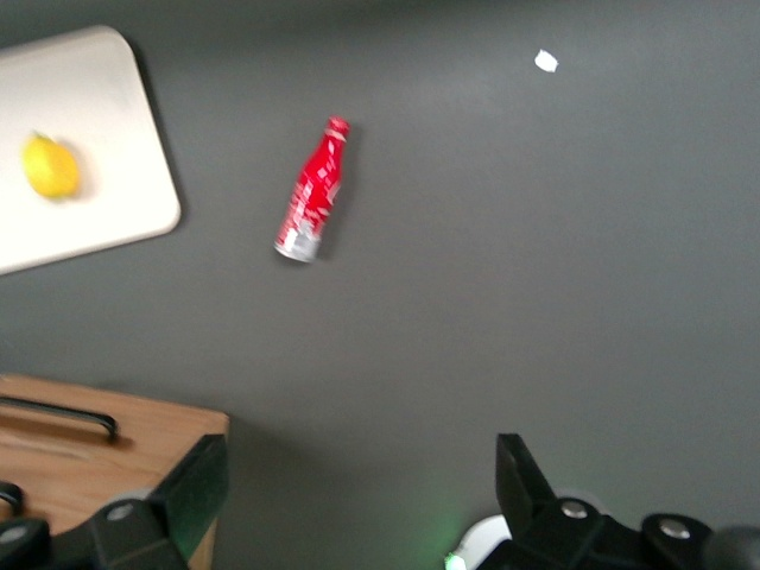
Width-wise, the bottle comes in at 52 millimeters.
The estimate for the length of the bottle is 193 millimeters.
